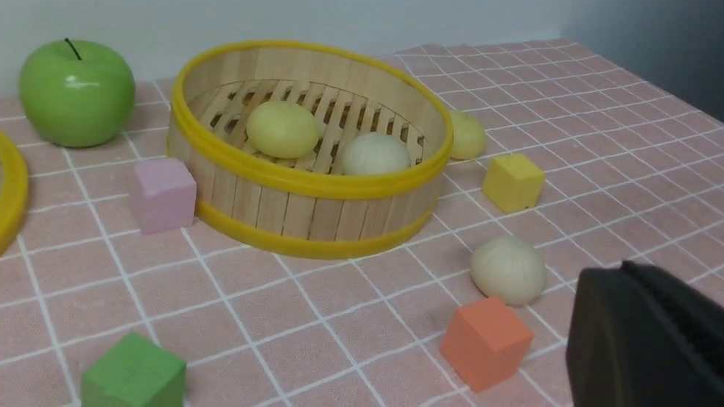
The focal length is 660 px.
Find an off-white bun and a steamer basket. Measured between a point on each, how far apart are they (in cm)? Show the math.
Off-white bun: pixel (509, 269), depth ≈ 44.5 cm
Steamer basket: pixel (299, 211), depth ≈ 43.6 cm
Gap across the image ≈ 14.5 cm
Depth gap = 44.5 - 43.6 = 0.9 cm
Straight-line distance = √(gap across the image² + depth gap²) = √(14.5² + 0.9²) = 14.5 cm
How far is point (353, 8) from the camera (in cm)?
68.8
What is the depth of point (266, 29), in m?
0.64
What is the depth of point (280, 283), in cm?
42.4
